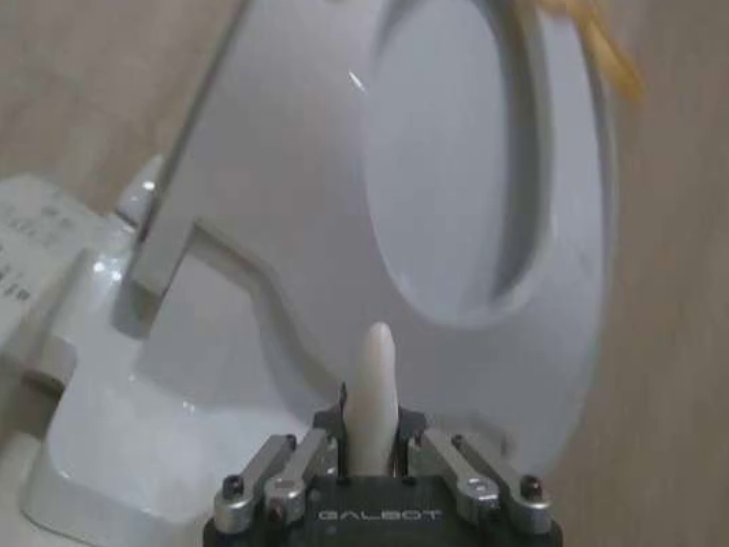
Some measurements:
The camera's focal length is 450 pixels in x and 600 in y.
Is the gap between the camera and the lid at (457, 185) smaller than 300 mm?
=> no
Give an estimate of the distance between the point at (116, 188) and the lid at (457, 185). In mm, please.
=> approximately 409 mm
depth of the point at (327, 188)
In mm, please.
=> approximately 299 mm
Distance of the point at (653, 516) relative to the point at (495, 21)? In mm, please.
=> approximately 528 mm
